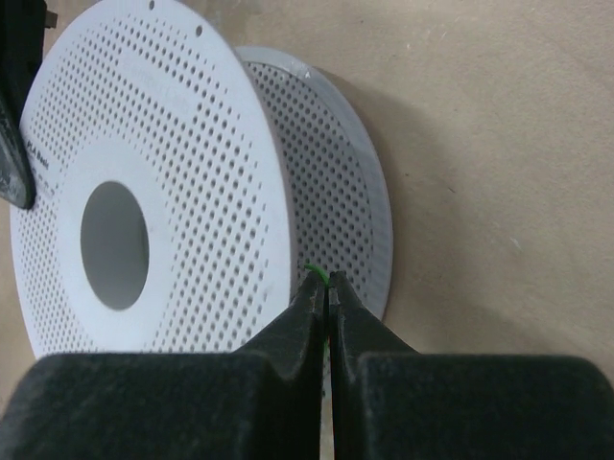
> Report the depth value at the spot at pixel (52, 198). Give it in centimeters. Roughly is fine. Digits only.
21
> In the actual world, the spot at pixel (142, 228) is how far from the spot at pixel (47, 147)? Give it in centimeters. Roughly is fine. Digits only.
8
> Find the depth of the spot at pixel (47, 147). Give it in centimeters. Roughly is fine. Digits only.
21
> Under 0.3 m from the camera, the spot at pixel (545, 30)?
Yes
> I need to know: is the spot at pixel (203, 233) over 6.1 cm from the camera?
Yes
